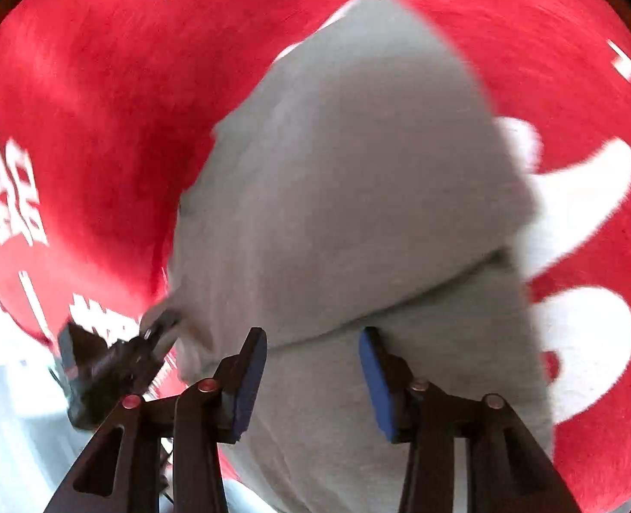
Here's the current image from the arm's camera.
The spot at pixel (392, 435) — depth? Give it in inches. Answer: 2.5
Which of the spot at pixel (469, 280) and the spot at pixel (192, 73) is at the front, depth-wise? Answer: spot at pixel (469, 280)
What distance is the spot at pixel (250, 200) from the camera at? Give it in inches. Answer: 7.9
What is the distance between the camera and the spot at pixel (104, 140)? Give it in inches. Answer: 7.0
